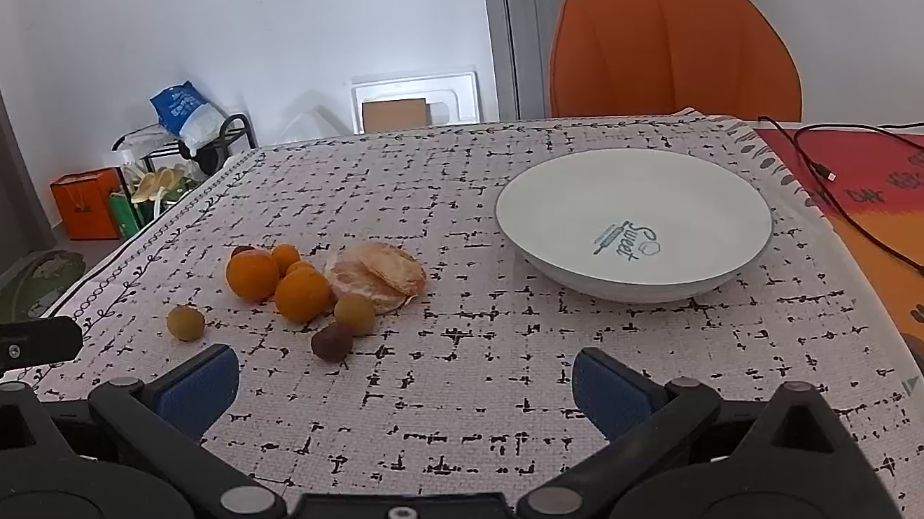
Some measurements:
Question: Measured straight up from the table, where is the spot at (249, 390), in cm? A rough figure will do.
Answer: ~0 cm

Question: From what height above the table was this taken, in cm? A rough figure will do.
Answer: ~21 cm

